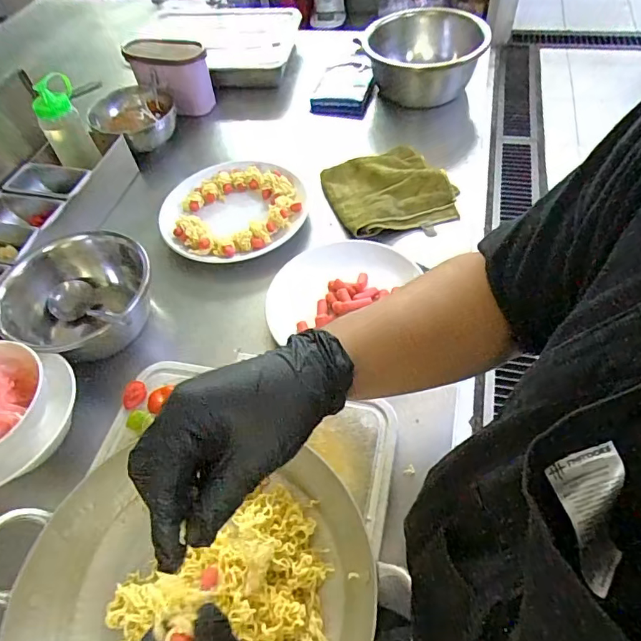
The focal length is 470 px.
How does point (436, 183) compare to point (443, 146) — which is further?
point (443, 146)

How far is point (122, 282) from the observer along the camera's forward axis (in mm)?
775

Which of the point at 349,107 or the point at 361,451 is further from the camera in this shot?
the point at 349,107

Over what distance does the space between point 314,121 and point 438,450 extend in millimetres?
793

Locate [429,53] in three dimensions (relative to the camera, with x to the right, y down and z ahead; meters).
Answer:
(0.242, -0.591, 1.044)

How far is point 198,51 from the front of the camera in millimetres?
1062

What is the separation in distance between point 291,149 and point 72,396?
0.766 meters

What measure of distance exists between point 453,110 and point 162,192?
70.5 centimetres

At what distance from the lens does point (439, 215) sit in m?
0.795

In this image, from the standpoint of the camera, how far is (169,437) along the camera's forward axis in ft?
0.805

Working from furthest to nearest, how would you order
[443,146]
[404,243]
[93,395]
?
[443,146]
[404,243]
[93,395]

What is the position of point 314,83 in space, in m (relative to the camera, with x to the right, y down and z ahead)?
(-0.013, -0.537, 1.069)

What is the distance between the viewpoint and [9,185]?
2.844 ft

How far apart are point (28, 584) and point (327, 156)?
988mm

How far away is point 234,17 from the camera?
1.377m

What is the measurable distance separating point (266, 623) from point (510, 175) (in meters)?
2.373

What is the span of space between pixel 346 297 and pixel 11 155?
737 millimetres

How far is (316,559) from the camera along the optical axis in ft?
1.540

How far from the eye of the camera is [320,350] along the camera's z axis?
27.5cm

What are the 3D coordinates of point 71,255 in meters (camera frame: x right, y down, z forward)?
(-0.384, -0.100, 0.728)

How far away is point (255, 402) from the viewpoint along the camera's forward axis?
25.6 centimetres

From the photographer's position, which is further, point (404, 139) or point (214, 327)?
point (404, 139)

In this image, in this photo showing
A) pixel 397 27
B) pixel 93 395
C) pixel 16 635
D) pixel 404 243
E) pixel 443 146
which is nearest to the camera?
pixel 16 635
